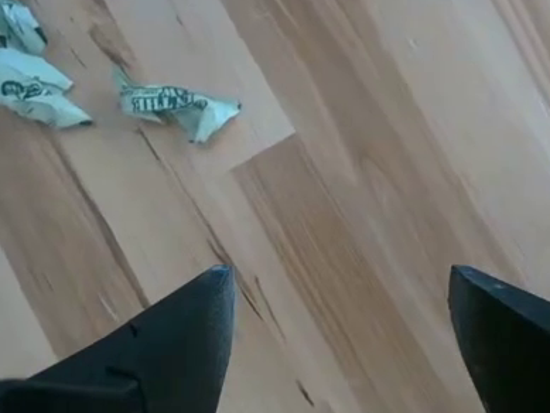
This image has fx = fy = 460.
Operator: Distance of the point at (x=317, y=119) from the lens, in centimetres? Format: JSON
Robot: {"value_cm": 19}
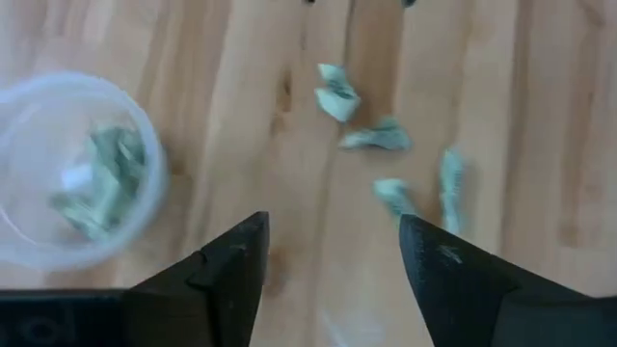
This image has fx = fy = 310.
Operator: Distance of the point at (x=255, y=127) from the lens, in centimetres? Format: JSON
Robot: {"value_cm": 23}
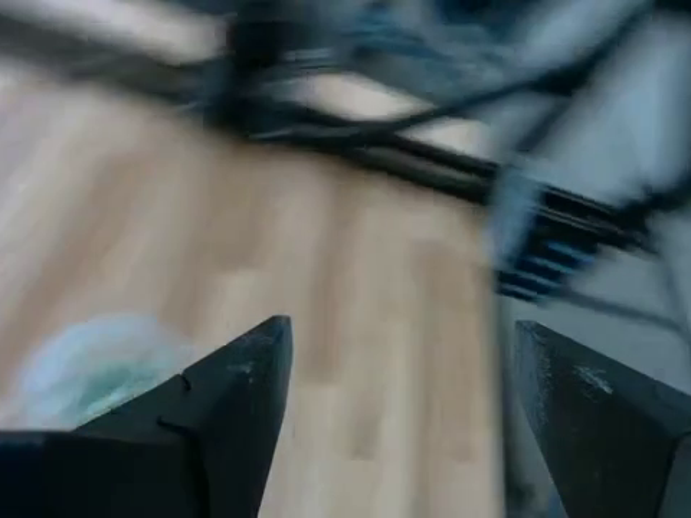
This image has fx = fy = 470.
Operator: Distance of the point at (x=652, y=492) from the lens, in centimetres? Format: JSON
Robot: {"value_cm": 6}
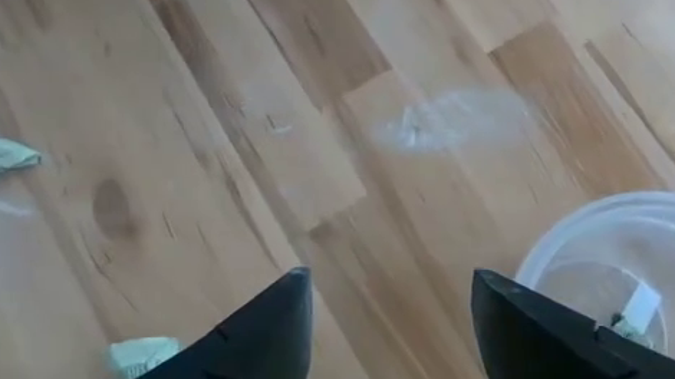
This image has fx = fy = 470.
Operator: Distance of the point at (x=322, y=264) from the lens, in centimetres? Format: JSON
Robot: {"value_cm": 21}
